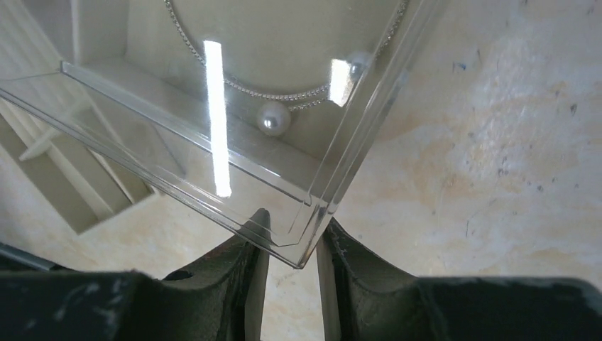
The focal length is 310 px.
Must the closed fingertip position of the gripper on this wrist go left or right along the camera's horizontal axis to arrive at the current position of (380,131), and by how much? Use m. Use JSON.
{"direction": "right", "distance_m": 0.049}

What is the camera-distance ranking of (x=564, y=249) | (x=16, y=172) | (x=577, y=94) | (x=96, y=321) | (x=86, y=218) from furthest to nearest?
(x=16, y=172) > (x=86, y=218) > (x=564, y=249) > (x=577, y=94) > (x=96, y=321)

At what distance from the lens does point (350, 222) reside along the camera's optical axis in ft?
0.68

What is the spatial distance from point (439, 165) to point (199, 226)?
19.3 centimetres

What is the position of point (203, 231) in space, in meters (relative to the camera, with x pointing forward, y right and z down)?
(0.261, -0.084, 0.051)

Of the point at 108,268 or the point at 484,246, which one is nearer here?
the point at 484,246

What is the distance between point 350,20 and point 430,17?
0.04m

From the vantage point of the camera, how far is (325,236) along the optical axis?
0.11 m

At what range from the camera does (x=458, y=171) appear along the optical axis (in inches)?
6.70

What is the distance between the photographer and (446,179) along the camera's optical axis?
17.4cm

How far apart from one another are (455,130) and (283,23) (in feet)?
0.35

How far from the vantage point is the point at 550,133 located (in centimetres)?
14.8

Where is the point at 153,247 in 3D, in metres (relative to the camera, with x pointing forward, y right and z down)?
(0.294, -0.142, 0.072)

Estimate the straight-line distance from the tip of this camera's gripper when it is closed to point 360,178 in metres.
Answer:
0.06

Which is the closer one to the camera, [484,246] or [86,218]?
[484,246]

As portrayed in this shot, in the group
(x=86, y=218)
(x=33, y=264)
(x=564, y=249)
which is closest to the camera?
(x=564, y=249)

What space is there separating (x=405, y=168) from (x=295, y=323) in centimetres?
18.0

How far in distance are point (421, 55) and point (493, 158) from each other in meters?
0.07

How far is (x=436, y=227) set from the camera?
18.9cm

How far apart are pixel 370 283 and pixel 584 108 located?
147 millimetres

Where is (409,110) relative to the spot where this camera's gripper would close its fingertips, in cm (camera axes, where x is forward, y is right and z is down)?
(1.6, 6.2, -5.4)

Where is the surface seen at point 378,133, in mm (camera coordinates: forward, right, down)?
(174, 44, -22)

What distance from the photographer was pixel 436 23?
0.471 ft

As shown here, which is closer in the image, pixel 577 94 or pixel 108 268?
pixel 577 94

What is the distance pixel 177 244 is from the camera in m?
0.28

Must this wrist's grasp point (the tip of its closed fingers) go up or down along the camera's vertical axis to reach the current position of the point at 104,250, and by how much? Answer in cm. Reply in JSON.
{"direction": "down", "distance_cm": 6.3}

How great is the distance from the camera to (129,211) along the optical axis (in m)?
0.28
